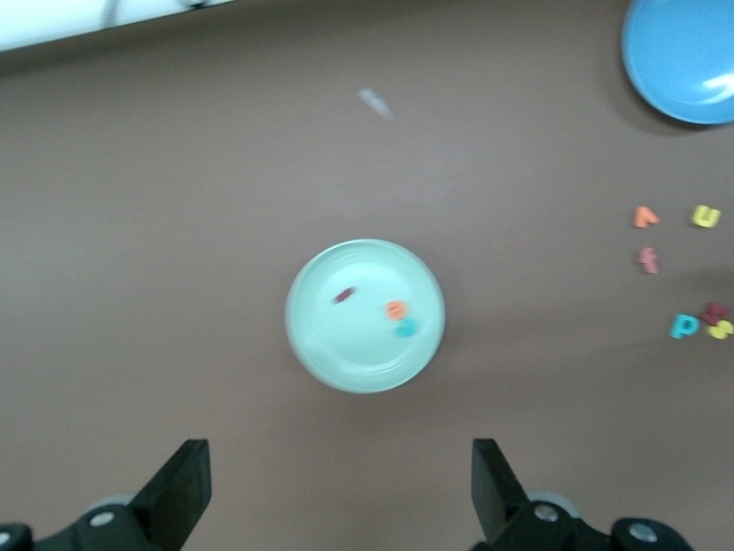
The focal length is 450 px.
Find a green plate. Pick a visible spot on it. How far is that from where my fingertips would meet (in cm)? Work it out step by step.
Where the fingertips would meet: pixel (342, 448), depth ≈ 16.4 cm
Green plate: pixel (358, 349), depth ≈ 58.8 cm
Ahead = object depth - fingertip depth = 58.8 - 16.4 = 42.4 cm
Right of the fingertips ≈ -0.6 cm
Down from the fingertips ≈ 2.9 cm
Straight-line distance = sqrt(ahead^2 + right^2 + down^2) = sqrt(42.4^2 + (-0.6)^2 + 2.9^2) = 42.5 cm
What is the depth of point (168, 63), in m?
0.587
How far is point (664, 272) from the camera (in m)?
0.559
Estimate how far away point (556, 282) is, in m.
0.570
